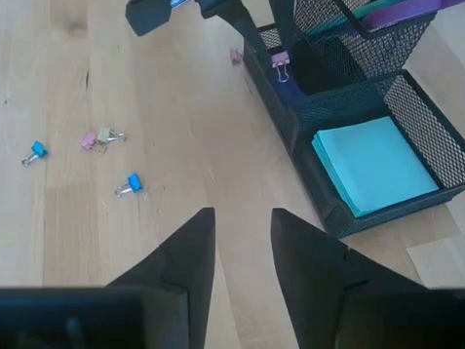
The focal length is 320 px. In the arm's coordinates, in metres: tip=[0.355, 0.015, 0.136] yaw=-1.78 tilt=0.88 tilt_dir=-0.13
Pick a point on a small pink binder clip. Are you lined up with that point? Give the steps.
Small pink binder clip: pixel (280, 59)
Going straight down, the gripper lands at: (250, 292)
Offset right in the image ≈ 0.038 m
Offset up in the image ≈ 0.202 m
Image right, in the arm's axes = (cos(yaw), sin(yaw)) = (cos(-1.78), sin(-1.78)) = (-0.208, -0.978)
Image up, in the arm's axes = (-sin(yaw), cos(yaw)) = (0.978, -0.208)
Move = offset right * image right + offset up * image up = 0.038 * (-0.208, -0.978) + 0.202 * (0.978, -0.208) = (0.190, -0.079) m
Goal = tip + move = (0.355, 0.015) + (0.190, -0.079) = (0.545, -0.064) m
Distance to move = sqrt(0.190^2 + (-0.079)^2) = 0.206 m
Lined up (within 0.02 m)? 0.206 >= 0.02, so no
